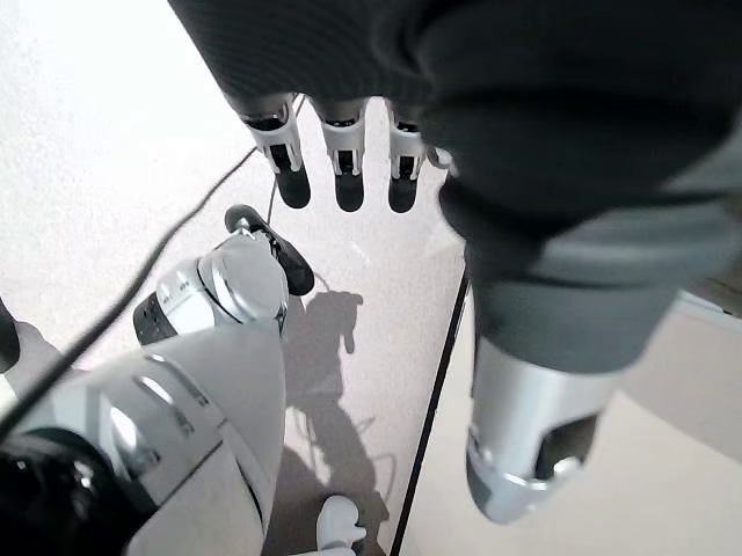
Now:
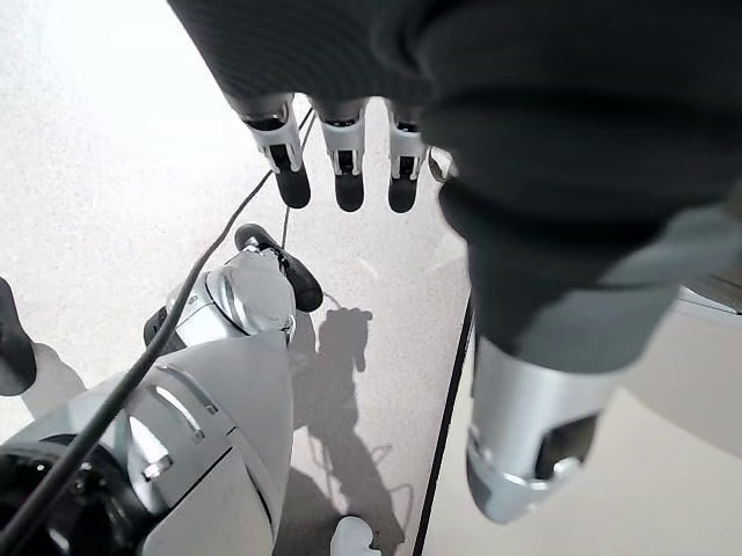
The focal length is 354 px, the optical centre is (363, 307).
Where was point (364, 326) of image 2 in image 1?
[354, 309]
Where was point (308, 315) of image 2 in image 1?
[300, 299]
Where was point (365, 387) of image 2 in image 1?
[354, 370]
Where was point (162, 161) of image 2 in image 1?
[149, 135]
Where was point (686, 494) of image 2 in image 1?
[660, 481]
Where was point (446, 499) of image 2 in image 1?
[430, 480]
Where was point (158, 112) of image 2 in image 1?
[144, 83]
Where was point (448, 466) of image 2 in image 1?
[433, 448]
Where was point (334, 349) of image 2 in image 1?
[323, 331]
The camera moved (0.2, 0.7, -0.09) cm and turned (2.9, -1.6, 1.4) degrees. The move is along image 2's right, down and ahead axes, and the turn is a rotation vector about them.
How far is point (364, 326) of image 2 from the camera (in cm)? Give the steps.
Same point in image 1: (354, 309)
Lens distortion: small
With the camera's turn undone = (354, 309) rotated by (-2.9, 1.6, -1.4) degrees = (364, 327)
Shift in y = 327 - 326 = 1 px, too small to triangulate
Estimated depth: about 78.2 cm
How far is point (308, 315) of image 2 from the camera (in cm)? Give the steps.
Same point in image 1: (300, 299)
Lens distortion: small
With the camera's turn undone = (300, 299) rotated by (-2.9, 1.6, -1.4) degrees = (310, 318)
Shift in y = 318 - 315 = 3 px, too small to triangulate
Estimated depth: about 75.0 cm
